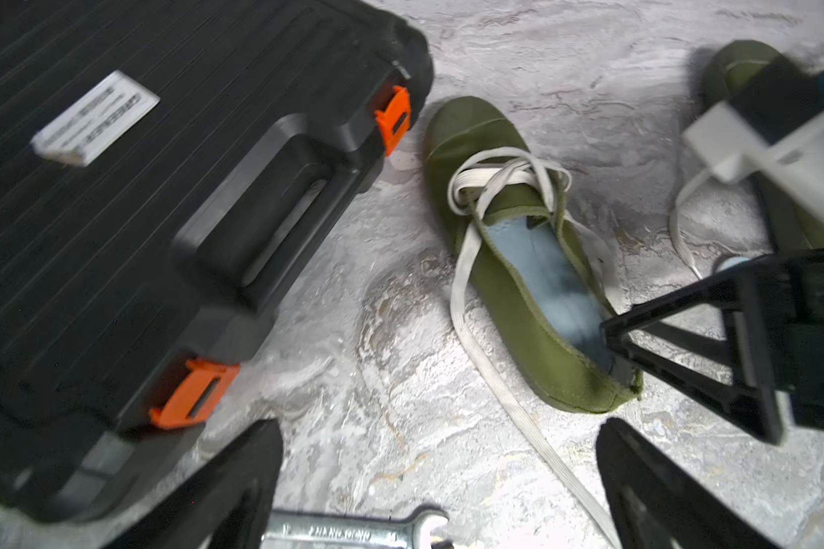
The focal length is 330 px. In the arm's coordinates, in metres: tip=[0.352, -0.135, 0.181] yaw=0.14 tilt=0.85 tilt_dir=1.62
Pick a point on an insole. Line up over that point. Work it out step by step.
Insole: at (573, 311)
Spot straight below the gripper: (419, 411)
Offset right in the image ~ 0.108 m
Offset up in the image ~ 0.063 m
Image right, in the arm's axes = (cos(yaw), sin(yaw)) = (cos(0.14), sin(0.14)) = (0.990, 0.140)
Image up, in the arm's axes = (-sin(yaw), cos(yaw)) = (-0.140, 0.990)
Move = offset right * image right + offset up * image up = 0.108 * (0.990, 0.140) + 0.063 * (-0.140, 0.990) = (0.098, 0.077) m
New position = tip + move = (0.352, -0.135) + (0.098, 0.077) = (0.450, -0.058) m
Length of the move = sqrt(0.098**2 + 0.077**2) = 0.125 m
Lined up before the move (within 0.02 m)? 0.125 >= 0.02, so no
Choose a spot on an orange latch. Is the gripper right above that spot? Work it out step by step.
Orange latch: at (195, 398)
Spot straight below the gripper: (419, 411)
Offset right in the image ~ -0.133 m
Offset up in the image ~ 0.009 m
Image right, in the arm's axes = (cos(yaw), sin(yaw)) = (cos(0.14), sin(0.14)) = (0.990, 0.140)
Image up, in the arm's axes = (-sin(yaw), cos(yaw)) = (-0.140, 0.990)
Move = offset right * image right + offset up * image up = -0.133 * (0.990, 0.140) + 0.009 * (-0.140, 0.990) = (-0.133, -0.010) m
New position = tip + move = (0.352, -0.135) + (-0.133, -0.010) = (0.219, -0.145) m
Length of the move = sqrt((-0.133)**2 + (-0.010)**2) = 0.133 m
Lined up (within 0.02 m)? 0.133 >= 0.02, so no
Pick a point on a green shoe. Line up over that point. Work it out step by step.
Green shoe: at (566, 347)
Spot straight below the gripper: (419, 411)
Offset right in the image ~ 0.096 m
Offset up in the image ~ 0.039 m
Image right, in the arm's axes = (cos(yaw), sin(yaw)) = (cos(0.14), sin(0.14)) = (0.990, 0.140)
Image up, in the arm's axes = (-sin(yaw), cos(yaw)) = (-0.140, 0.990)
Move = offset right * image right + offset up * image up = 0.096 * (0.990, 0.140) + 0.039 * (-0.140, 0.990) = (0.090, 0.052) m
New position = tip + move = (0.352, -0.135) + (0.090, 0.052) = (0.442, -0.083) m
Length of the move = sqrt(0.090**2 + 0.052**2) = 0.104 m
Lined up before the move (within 0.02 m)? 0.104 >= 0.02, so no
